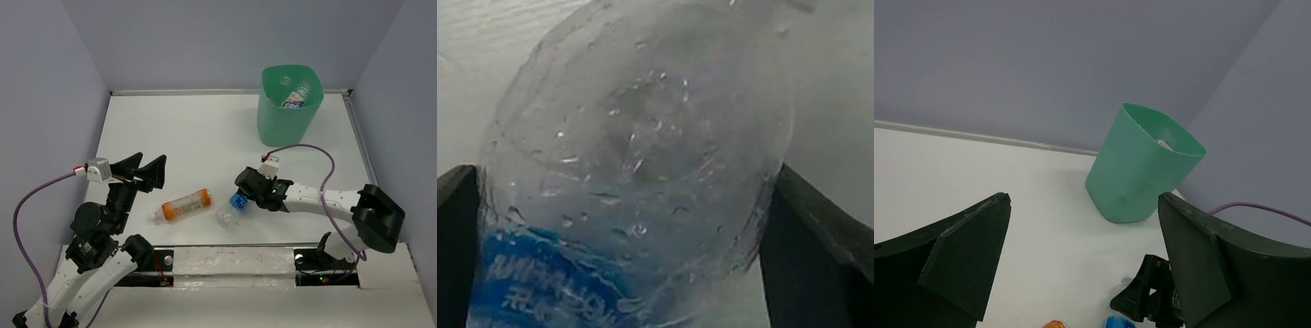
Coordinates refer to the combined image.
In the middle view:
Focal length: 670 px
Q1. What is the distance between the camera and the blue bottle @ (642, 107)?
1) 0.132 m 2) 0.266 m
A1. 1)

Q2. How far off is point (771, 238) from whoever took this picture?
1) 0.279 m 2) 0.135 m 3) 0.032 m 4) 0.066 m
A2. 2)

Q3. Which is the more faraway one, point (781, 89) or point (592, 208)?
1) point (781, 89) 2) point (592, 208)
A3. 1)

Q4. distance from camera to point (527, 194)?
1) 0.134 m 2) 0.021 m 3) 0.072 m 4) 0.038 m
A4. 1)

